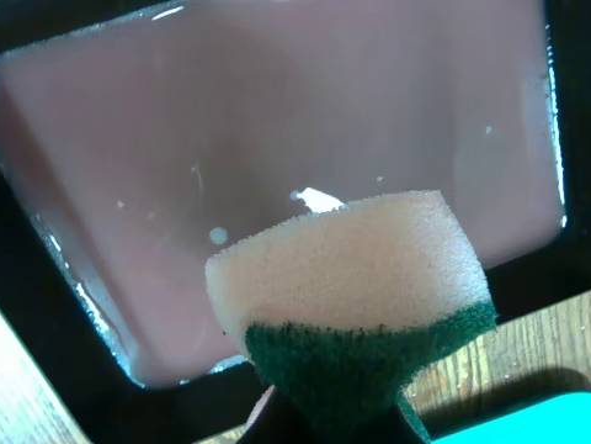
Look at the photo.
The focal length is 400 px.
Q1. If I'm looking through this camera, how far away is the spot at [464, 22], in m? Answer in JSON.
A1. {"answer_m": 0.176}

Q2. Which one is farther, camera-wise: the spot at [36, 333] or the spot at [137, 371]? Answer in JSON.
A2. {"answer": "spot at [137, 371]"}

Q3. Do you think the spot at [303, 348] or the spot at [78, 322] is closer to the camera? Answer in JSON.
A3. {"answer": "spot at [303, 348]"}

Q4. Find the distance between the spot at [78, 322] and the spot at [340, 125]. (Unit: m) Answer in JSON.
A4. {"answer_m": 0.153}

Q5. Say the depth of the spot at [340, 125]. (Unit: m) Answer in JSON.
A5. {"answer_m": 0.186}

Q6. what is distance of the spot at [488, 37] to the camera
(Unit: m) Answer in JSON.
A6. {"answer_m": 0.179}

